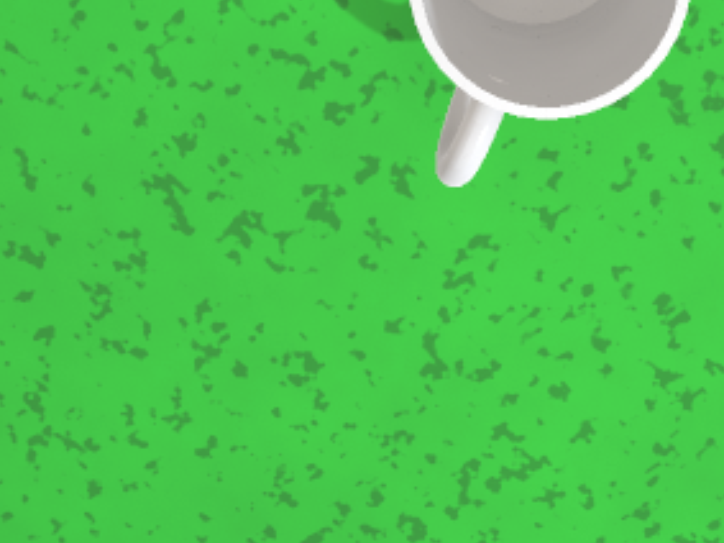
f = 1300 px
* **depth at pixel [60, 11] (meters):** 0.437
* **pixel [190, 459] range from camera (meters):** 0.499
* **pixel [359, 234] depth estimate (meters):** 0.458
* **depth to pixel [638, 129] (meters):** 0.434
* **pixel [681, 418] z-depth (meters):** 0.475
